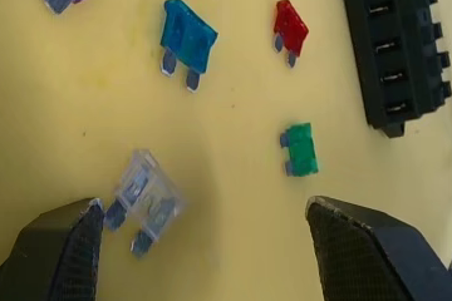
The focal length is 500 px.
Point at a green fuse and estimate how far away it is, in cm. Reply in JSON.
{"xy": [303, 163], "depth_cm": 17.2}
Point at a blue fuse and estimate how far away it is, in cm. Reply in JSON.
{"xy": [188, 38], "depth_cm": 12.9}
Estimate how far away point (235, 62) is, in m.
0.150
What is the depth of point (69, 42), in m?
0.102
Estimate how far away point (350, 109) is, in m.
0.224
